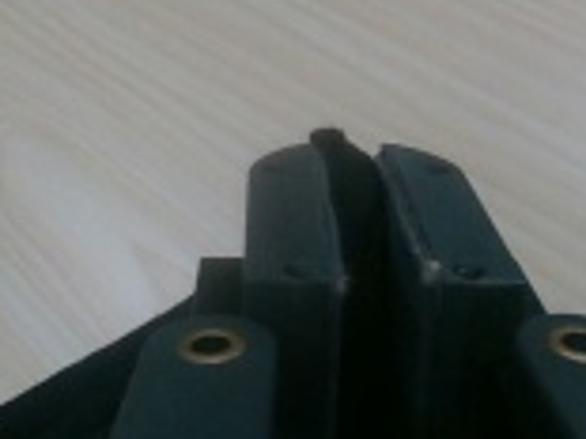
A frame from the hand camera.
Prompt: Of point <470, 395> and point <451, 58>, which is a longer way from the camera?
Response: Point <451, 58>

Prompt: Which is closest to the camera between point <240, 418> and point <361, 376>?
Response: Point <240, 418>

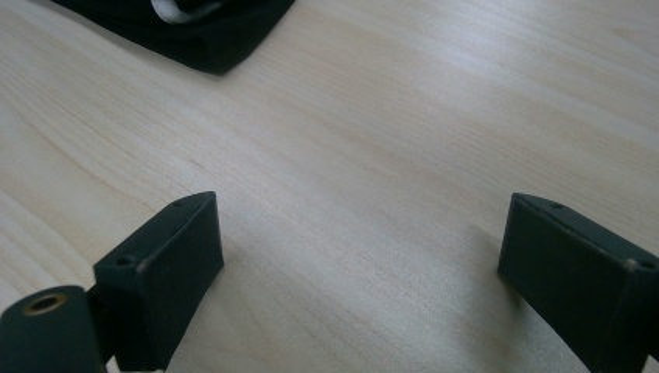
Prompt: Of point <490, 238> and point <215, 33>, which is a longer way from the camera?
Response: Point <215, 33>

Prompt: Which is closest to the camera between point <401, 190> and point <532, 353>?
Response: Point <532, 353>

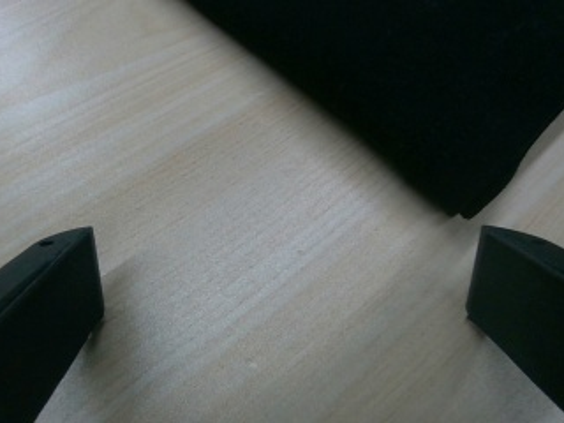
Prompt: Of point <522, 110> and point <371, 212>, which is a longer way from the camera?
Response: Point <522, 110>

